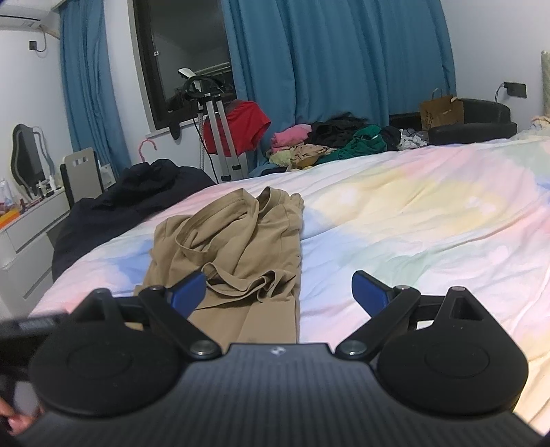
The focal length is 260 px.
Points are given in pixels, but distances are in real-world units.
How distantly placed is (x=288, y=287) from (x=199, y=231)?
0.175 meters

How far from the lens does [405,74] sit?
144.5 centimetres

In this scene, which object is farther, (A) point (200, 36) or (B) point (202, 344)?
(A) point (200, 36)

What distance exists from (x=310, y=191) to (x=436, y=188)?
0.278 meters

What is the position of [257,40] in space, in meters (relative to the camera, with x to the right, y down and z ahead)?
(-0.137, -1.107, 1.342)

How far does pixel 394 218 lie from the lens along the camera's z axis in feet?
1.392

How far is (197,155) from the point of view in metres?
1.767

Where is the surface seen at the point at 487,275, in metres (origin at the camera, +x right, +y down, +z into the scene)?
(0.271, 0.078, 0.242)

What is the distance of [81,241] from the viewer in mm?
508

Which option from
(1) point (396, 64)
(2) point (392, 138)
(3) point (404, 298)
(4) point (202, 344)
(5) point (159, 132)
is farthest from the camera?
(5) point (159, 132)

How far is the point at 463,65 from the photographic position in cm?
126.8

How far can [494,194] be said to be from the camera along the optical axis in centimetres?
38.4

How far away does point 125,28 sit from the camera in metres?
1.344

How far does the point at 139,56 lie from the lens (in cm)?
149.6

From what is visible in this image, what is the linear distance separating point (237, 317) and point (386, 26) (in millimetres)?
1926

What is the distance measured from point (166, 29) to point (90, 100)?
834 mm

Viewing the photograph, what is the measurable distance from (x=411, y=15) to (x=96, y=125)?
100.45 inches

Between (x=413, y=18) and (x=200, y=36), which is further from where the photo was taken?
(x=200, y=36)

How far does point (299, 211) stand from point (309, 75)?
4.505 feet

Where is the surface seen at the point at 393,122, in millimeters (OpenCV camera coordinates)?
(792, -640, 1557)

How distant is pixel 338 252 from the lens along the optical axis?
37.0cm

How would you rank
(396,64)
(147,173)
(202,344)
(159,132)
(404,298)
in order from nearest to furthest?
(202,344) < (404,298) < (147,173) < (396,64) < (159,132)
